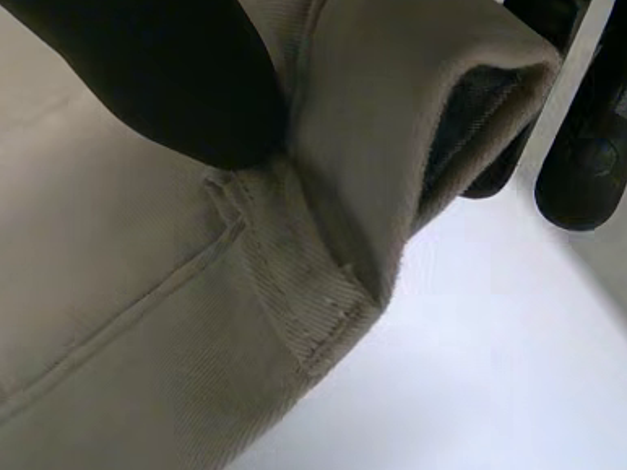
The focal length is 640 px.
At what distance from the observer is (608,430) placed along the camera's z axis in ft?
1.60

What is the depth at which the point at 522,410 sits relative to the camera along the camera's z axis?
0.44 metres

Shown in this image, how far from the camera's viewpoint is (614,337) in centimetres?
60.7

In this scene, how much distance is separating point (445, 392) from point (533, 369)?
11.2 cm

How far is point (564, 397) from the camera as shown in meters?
0.48

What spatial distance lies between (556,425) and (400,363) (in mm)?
141

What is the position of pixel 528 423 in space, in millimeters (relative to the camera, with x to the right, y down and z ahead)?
(150, 131, 436)

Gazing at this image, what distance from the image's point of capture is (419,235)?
0.52 metres

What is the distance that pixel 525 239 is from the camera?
63.0 cm

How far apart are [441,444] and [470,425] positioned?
34 millimetres

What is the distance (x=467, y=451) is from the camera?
38.5 centimetres

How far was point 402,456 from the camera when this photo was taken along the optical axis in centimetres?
36.2

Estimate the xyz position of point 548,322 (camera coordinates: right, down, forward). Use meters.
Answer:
(0.205, 0.077, 0.545)

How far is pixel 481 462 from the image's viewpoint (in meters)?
0.39

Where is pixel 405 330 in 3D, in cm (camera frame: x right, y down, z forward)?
(6.2, 6.4, 42.6)

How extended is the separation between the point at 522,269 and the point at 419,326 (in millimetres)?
192
